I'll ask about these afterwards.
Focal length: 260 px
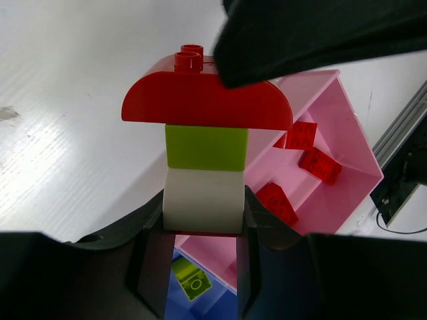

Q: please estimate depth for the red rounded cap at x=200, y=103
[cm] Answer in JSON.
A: {"result_cm": 9.4}
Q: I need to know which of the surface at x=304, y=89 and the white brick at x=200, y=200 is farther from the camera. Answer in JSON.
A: {"result": "surface at x=304, y=89"}
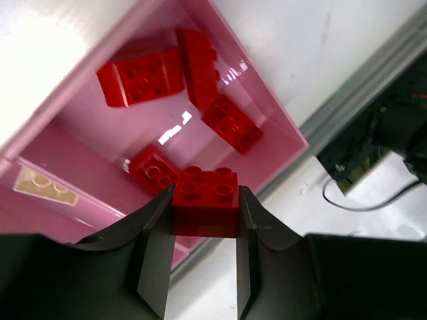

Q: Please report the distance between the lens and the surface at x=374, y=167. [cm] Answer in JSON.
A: {"result_cm": 40.5}
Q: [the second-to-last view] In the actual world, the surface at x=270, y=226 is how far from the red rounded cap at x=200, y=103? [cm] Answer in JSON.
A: {"result_cm": 4.9}
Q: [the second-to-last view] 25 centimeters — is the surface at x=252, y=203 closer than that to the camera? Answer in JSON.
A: {"result": true}
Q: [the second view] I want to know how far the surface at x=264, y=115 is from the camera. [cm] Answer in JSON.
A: {"result_cm": 27.3}
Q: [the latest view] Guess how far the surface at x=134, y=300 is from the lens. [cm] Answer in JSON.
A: {"result_cm": 7.2}
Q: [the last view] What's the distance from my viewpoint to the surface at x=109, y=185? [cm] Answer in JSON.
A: {"result_cm": 21.5}
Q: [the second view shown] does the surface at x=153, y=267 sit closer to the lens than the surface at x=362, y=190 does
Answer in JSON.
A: {"result": true}
